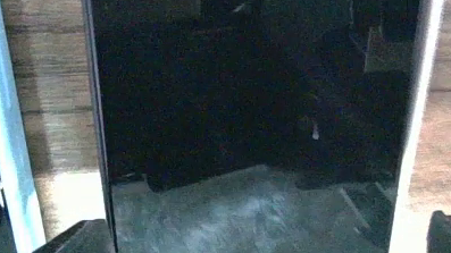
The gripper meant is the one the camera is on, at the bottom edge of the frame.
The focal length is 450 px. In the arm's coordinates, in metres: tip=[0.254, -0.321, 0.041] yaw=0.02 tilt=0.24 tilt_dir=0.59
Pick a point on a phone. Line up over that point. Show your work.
Phone: at (251, 67)
Spot straight below the gripper: (258, 210)
Offset right in the image: about -0.001 m
Offset up in the image: about 0.036 m
Image right, in the arm's axes = (cos(yaw), sin(yaw)) = (cos(0.02), sin(0.02)) = (1.000, 0.020)
Image up, in the arm's axes = (-sin(yaw), cos(yaw)) = (-0.020, 1.000)
Move = offset right * image right + offset up * image up = -0.001 * (1.000, 0.020) + 0.036 * (-0.020, 1.000) = (-0.002, 0.036) m
Target = tip + move = (0.254, -0.321) + (-0.002, 0.036) = (0.252, -0.285) m
Distance to move = sqrt((-0.002)^2 + 0.036^2) = 0.036 m
Lined up before moving (within 0.02 m)? 0.036 >= 0.02, so no
